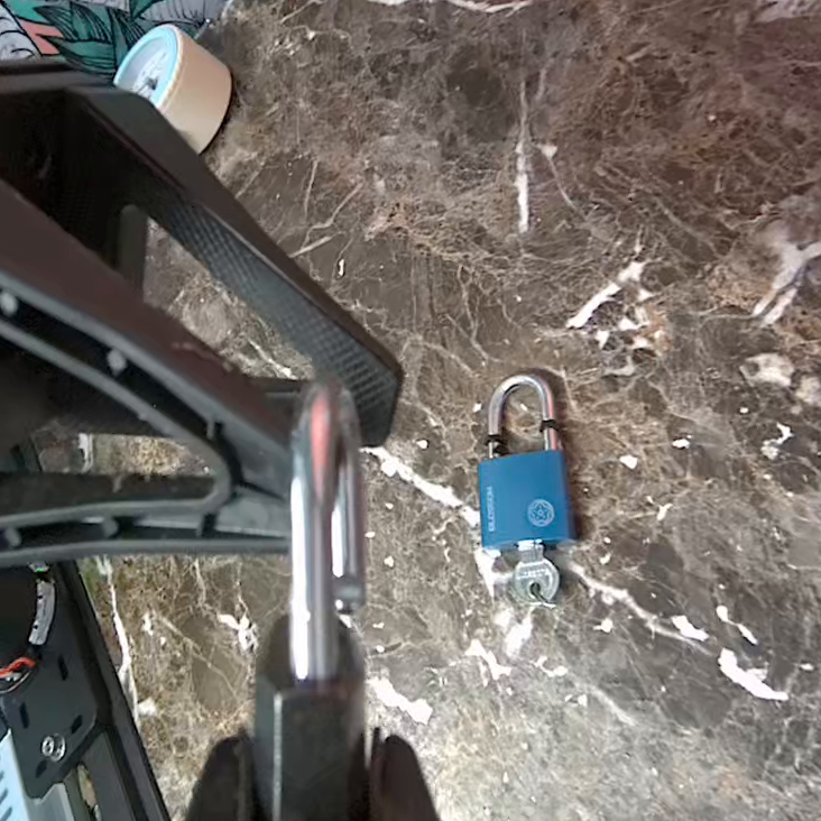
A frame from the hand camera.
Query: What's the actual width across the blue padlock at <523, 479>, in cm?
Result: roughly 3.4 cm
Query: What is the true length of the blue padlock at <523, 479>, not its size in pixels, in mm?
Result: My estimate is 74 mm.
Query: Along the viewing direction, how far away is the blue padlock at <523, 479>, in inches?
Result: Approximately 12.2 in.
